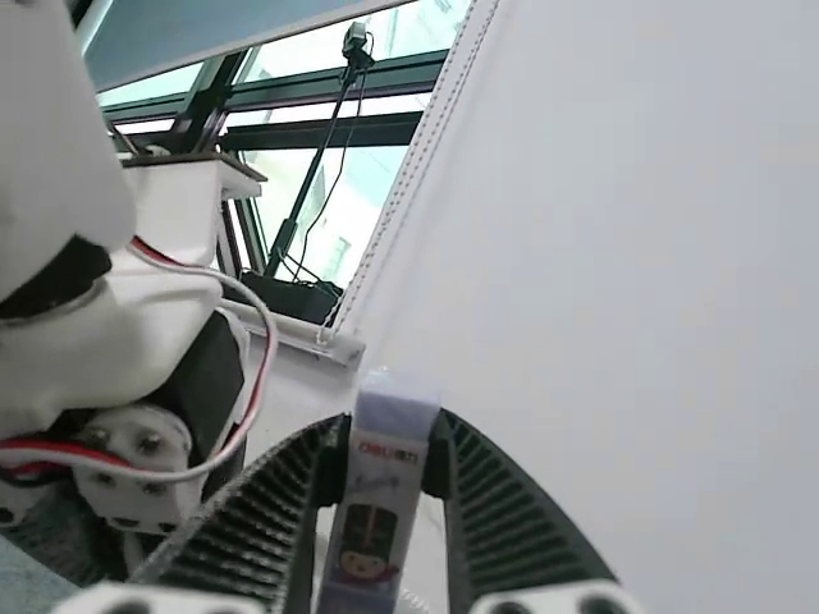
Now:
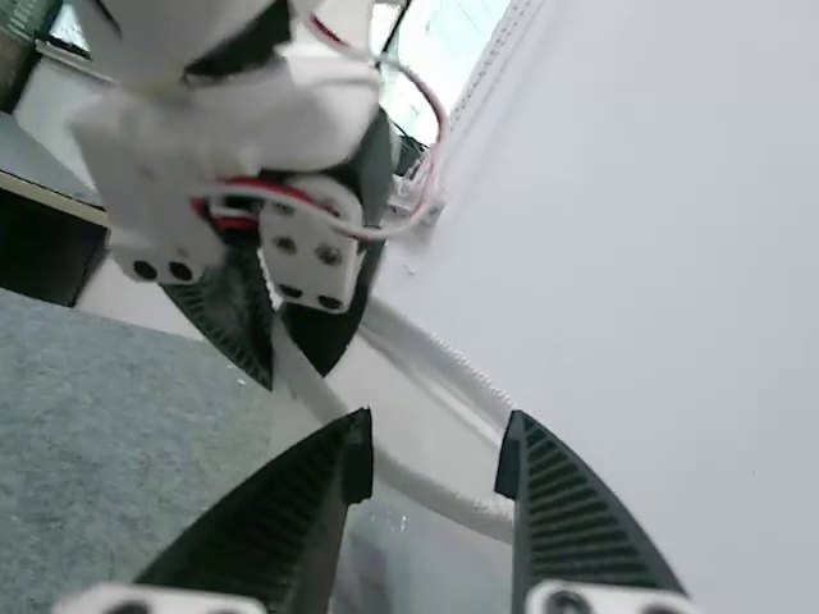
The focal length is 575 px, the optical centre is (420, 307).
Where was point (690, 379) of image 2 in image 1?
[644, 516]
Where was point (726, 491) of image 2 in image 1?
out of view
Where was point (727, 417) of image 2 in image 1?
[688, 553]
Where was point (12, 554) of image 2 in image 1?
out of view
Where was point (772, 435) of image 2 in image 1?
[735, 566]
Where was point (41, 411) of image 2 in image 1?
out of view
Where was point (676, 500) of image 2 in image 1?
out of view
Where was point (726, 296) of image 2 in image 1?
[659, 425]
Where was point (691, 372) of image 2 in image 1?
[644, 509]
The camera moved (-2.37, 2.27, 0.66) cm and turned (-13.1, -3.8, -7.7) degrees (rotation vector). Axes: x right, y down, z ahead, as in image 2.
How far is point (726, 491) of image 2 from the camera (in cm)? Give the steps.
Match in image 1: out of view, so can't triangulate
Estimated depth ≈ 39.5 cm
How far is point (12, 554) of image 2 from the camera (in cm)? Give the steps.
Match in image 1: out of view, so can't triangulate
Estimated depth ≈ 24.8 cm
